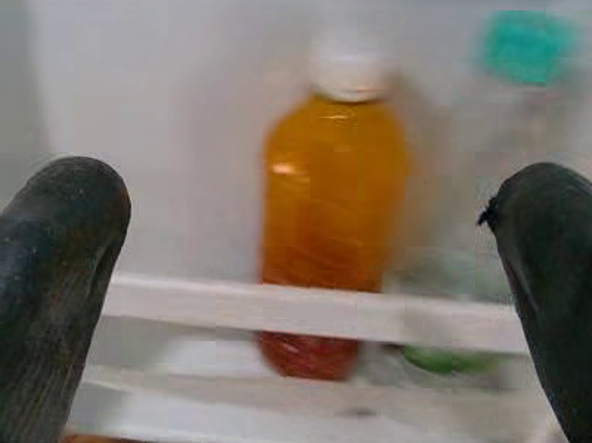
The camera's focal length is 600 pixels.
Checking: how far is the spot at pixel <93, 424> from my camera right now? The camera is 0.283 meters from the spot at pixel <93, 424>.
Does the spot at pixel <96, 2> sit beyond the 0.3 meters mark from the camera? No.
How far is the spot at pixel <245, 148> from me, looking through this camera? Somewhere near 0.253 meters.
